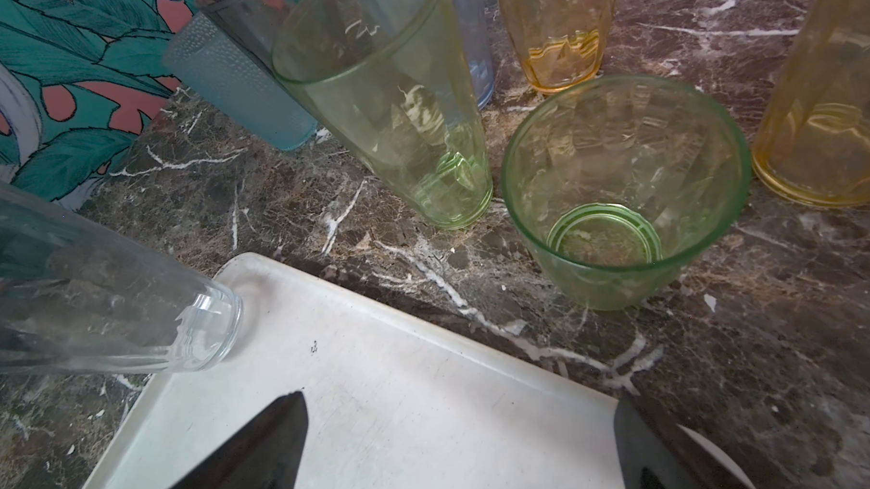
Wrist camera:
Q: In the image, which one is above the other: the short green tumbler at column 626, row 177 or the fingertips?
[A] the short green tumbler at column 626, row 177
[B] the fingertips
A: [A] the short green tumbler at column 626, row 177
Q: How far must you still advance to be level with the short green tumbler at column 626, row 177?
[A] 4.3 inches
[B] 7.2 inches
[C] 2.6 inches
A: [A] 4.3 inches
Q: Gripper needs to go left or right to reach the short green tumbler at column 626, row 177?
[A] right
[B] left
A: [A] right
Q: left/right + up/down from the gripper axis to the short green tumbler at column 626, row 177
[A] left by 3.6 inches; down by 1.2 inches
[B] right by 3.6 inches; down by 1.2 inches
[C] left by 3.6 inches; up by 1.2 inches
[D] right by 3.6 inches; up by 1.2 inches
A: [D] right by 3.6 inches; up by 1.2 inches
